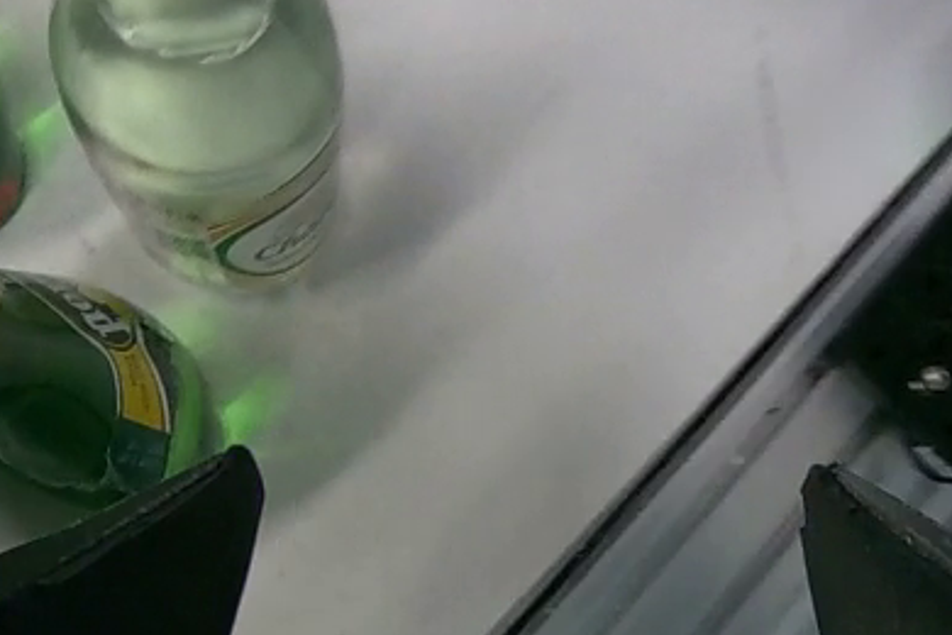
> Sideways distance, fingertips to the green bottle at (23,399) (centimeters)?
left 8.8 cm
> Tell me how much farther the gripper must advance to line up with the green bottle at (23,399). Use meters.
around 0.018 m
